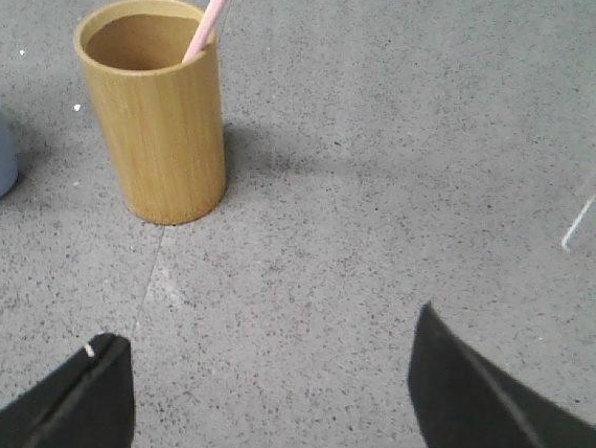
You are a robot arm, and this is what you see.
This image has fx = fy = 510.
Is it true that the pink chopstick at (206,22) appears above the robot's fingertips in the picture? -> Yes.
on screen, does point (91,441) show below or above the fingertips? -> Point (91,441) appears below the fingertips in the shot.
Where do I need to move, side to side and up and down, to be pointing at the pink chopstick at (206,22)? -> Roughly 1.3 inches left and 2.9 inches up.
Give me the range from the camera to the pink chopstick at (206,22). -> That's 10.8 inches.
